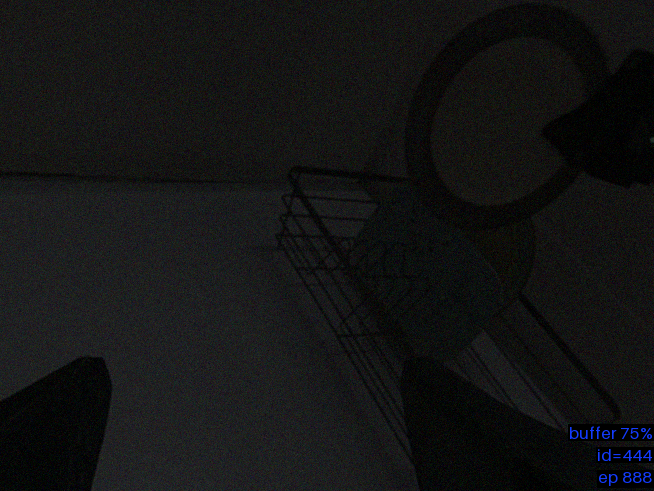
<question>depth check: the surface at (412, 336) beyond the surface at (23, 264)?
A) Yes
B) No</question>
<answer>A) Yes</answer>
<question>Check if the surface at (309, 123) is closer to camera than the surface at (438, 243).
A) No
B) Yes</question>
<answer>A) No</answer>
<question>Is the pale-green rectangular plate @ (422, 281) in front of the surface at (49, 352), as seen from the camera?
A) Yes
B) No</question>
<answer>B) No</answer>
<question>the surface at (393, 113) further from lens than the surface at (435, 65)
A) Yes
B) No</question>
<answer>A) Yes</answer>
